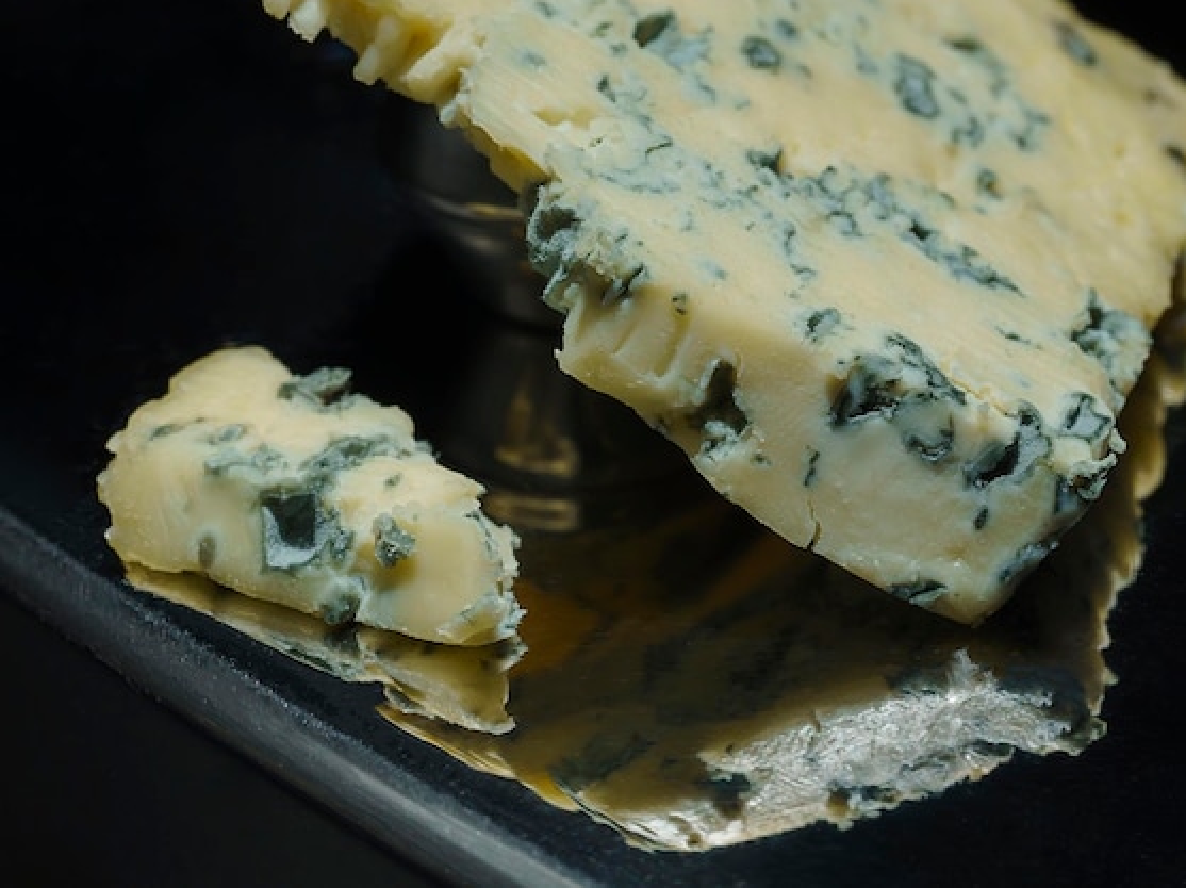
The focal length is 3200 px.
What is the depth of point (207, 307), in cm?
37.9
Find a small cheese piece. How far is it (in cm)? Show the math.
Pixel: (307, 501)
Edge pixels: (124, 429), (512, 586)
Apparent size = √((512 - 124)² + (586 - 429)²) = 419 px
Physical size ≈ 4.2 cm
Distance = focal length · physical size / apparent size = 3200 · 4.2 / 419 = 32.1 cm
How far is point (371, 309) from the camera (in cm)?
38.4
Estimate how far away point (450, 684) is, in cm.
31.4
